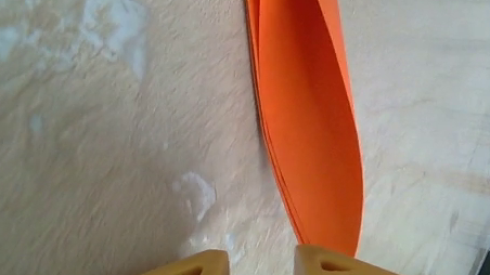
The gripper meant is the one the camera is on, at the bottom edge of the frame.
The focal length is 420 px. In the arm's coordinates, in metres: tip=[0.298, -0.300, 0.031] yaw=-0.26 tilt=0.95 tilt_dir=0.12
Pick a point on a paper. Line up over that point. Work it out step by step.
Paper: pixel (301, 71)
Going straight down, the gripper lands at: (209, 246)
Offset right in the image ≈ 0.025 m
Offset up in the image ≈ 0.042 m
Image right, in the arm's axes = (cos(yaw), sin(yaw)) = (cos(-0.26), sin(-0.26)) = (0.966, -0.257)
Image up, in the arm's axes = (-sin(yaw), cos(yaw)) = (0.257, 0.966)
Move = offset right · image right + offset up · image up = 0.025 · (0.966, -0.257) + 0.042 · (0.257, 0.966) = (0.035, 0.034) m
Target = tip + move = (0.298, -0.300) + (0.035, 0.034) = (0.333, -0.266) m
Length of the move = √(0.035² + 0.034²) = 0.049 m
Already lined up (within 0.02 m)? 0.049 ≥ 0.02, so no
